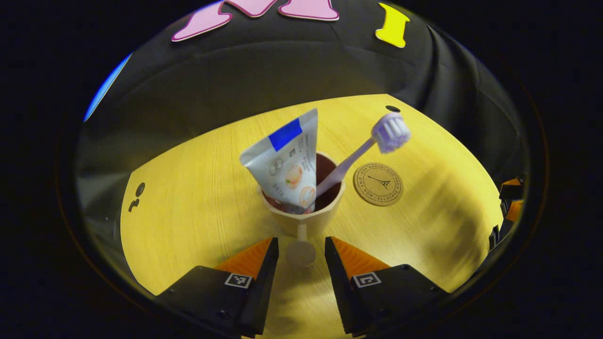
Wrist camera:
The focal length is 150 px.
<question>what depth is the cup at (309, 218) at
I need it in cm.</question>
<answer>10.7 cm.</answer>
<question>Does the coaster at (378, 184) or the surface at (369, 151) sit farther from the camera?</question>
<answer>The surface at (369, 151).</answer>
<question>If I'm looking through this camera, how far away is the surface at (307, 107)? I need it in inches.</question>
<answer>15.7 in.</answer>
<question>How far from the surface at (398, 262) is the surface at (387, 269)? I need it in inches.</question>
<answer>5.1 in.</answer>
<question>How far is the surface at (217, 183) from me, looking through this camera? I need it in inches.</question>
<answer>9.4 in.</answer>
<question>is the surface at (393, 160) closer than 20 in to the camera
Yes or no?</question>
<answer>Yes.</answer>
